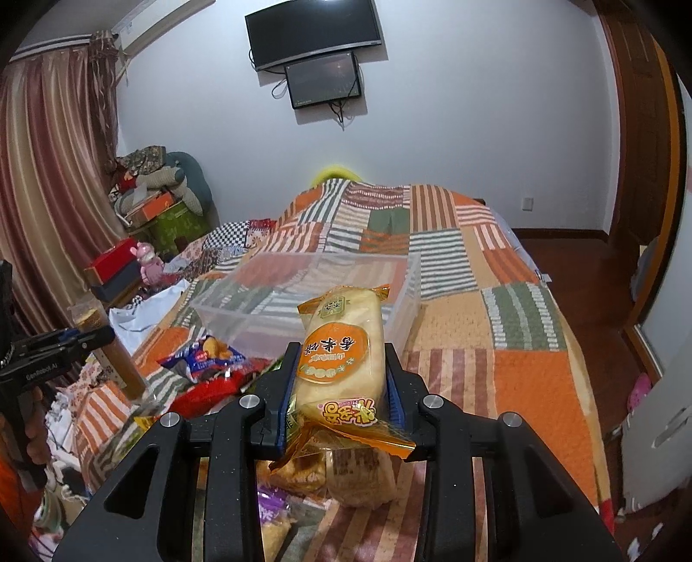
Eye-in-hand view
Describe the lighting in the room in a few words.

Fairly dim, soft indoor light

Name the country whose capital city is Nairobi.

Kenya

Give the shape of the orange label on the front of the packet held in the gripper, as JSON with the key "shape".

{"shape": "oval"}

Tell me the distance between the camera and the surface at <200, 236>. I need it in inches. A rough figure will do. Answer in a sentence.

From where the picture was taken, the surface at <200, 236> is about 65in away.

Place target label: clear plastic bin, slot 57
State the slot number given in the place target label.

The slot number is 57.

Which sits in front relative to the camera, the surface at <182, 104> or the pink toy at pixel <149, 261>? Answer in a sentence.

Between the surface at <182, 104> and the pink toy at pixel <149, 261>, the one closer to the camera is the pink toy at pixel <149, 261>.

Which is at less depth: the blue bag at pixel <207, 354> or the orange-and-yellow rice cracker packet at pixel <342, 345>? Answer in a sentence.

Between the blue bag at pixel <207, 354> and the orange-and-yellow rice cracker packet at pixel <342, 345>, the one more in the foreground is the orange-and-yellow rice cracker packet.

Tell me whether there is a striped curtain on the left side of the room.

Yes, there is.

